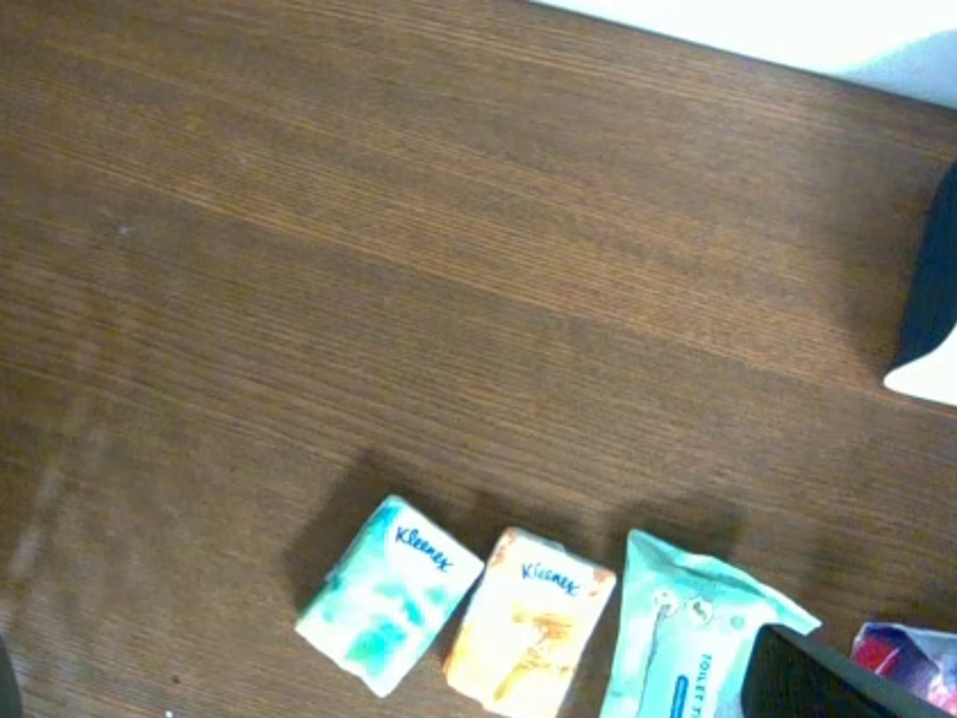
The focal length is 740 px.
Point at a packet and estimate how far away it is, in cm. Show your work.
Position in the image: (401, 578)
Edges: (337, 664), (438, 530)
Apparent size = √((438 − 337)² + (664 − 530)²) = 168 px
Real size ≈ 7.5 cm
Distance = focal length × real size ÷ apparent size = 740 × 7.5 ÷ 168 = 33.0 cm
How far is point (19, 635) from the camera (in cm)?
36.4
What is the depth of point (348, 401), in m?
0.36
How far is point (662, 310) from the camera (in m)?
0.36
